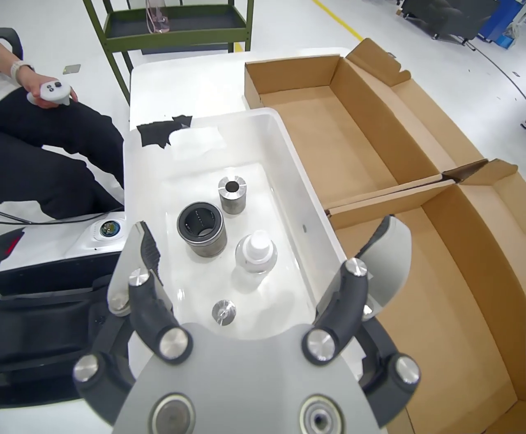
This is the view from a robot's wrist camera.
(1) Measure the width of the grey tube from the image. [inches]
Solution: 1.3
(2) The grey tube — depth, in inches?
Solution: 10.0
